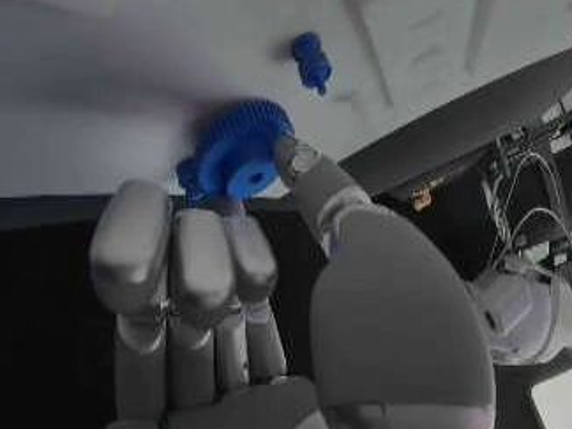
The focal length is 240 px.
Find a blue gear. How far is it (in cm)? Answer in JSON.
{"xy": [233, 154], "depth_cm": 11.8}
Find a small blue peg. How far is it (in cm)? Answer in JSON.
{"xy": [308, 50], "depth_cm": 8.3}
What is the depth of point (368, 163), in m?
0.31
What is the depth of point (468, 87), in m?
0.15
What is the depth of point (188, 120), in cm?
10.7
